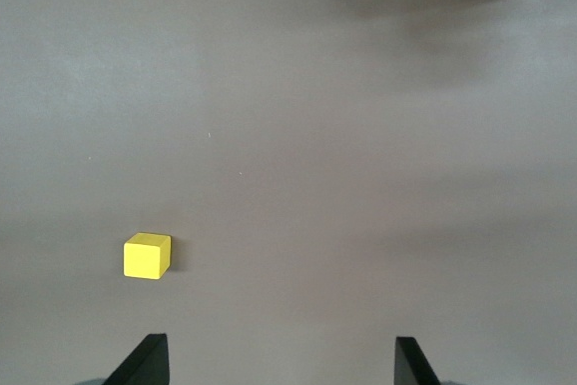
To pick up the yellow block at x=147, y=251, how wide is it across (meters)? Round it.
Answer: 0.06 meters
